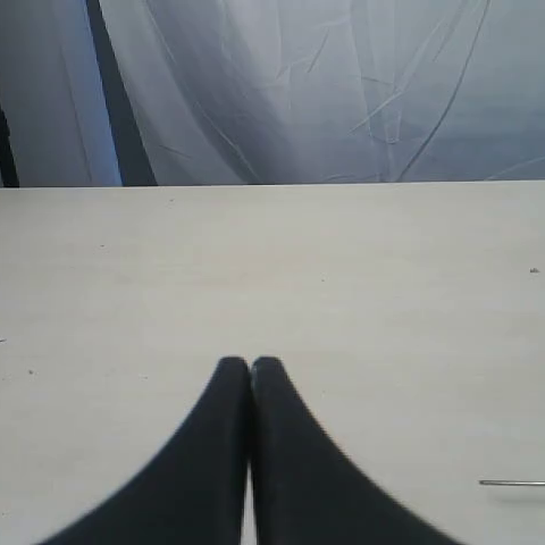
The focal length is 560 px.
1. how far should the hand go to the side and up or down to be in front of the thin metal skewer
Right by 13.1 centimeters, down by 15.8 centimeters
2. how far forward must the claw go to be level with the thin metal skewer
About 14.4 centimeters
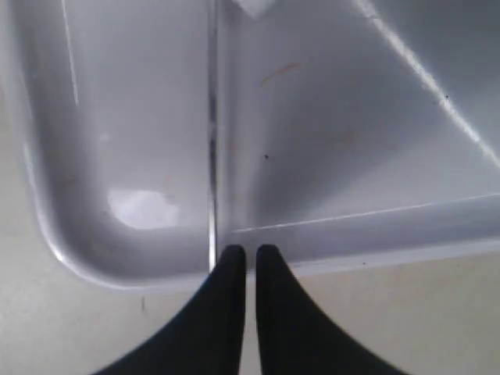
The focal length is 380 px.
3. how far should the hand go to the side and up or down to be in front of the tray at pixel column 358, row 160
Right by 3.7 centimeters, up by 2.7 centimeters
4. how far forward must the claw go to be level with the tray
About 2.8 centimeters
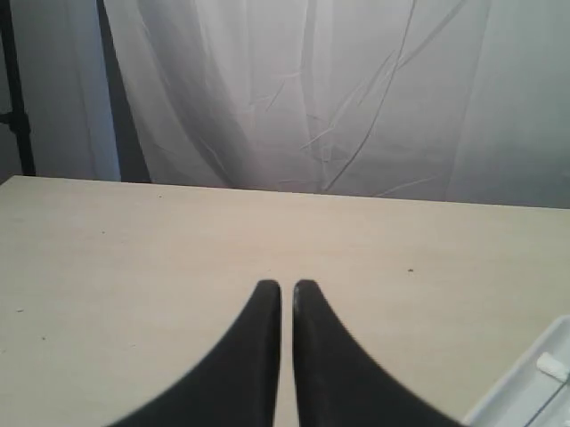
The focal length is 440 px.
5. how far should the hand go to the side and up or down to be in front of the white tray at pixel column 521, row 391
Right by 21.6 centimeters, down by 24.1 centimeters
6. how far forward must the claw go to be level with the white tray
About 21.5 centimeters
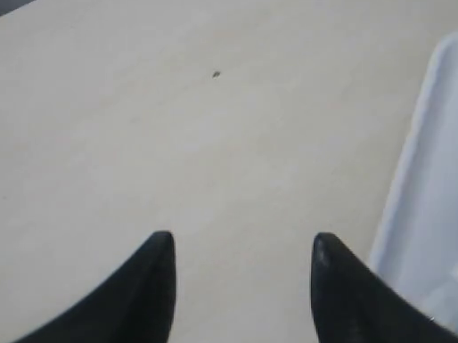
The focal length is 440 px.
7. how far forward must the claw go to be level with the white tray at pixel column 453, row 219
About 13.4 centimeters
